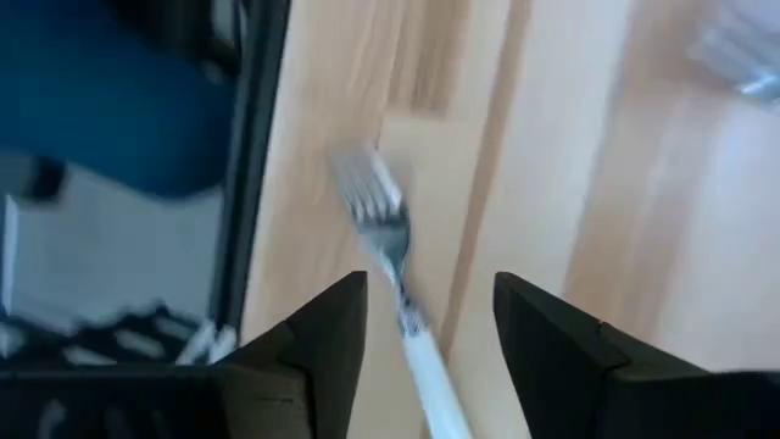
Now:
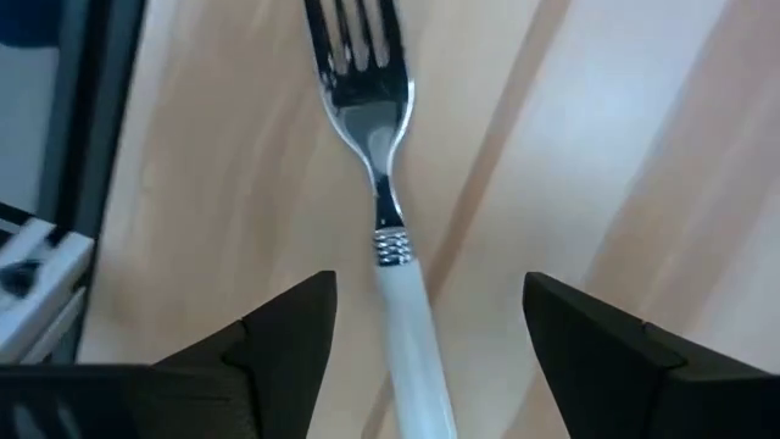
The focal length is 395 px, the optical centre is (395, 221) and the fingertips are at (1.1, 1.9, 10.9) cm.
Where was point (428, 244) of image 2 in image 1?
[436, 320]
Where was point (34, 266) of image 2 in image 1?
[207, 351]
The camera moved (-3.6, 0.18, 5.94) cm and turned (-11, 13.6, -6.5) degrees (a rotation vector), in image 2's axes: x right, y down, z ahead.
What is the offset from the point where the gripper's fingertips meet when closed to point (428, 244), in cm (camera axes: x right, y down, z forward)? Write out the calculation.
In image 1: (436, 320)
Lens distortion: small
With the camera's turn undone = (436, 320) rotated by (11, -13.6, 6.5) degrees = (335, 241)
Disparity in x = 335 - 428 = -93 px
Pixels from centre = 335 - 395 = -60 px
Depth = (focal length × move right - pixels from centre × move ahead) / disparity = (395 × (-3.6) - (-60) × 5.94) / (-93) = (-1422 - (-356.4)) / (-93) = -1065.6 / (-93) = 11.5 cm
Right of the camera = (x - centre x) × depth / focal length = (428 - 395) × 11.5 / 395 = 1.0 cm
Down from the camera = (y - centre y) × depth / focal length = (244 - 221) × 11.5 / 395 = 0.7 cm
From the fingertips = (right, down, depth) - fingertips = (1.0, 0.7, 11.5) - (1.1, 1.9, 10.9) = (-0.1, -1.2, 0.6) cm
Between the fingers? maybe
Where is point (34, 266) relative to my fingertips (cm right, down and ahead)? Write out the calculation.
In image 1: (207, 351)
Lens distortion: too large to triangulate
Estimated depth ≈ 11.5 cm
Right of the camera ≈ -10.7 cm
Down from the camera ≈ 1.3 cm
From the fingertips = (right, down, depth) - fingertips = (-10.7, 1.3, 11.5) - (1.1, 1.9, 10.9) = (-11.8, -0.6, 0.6) cm
Between the fingers? no
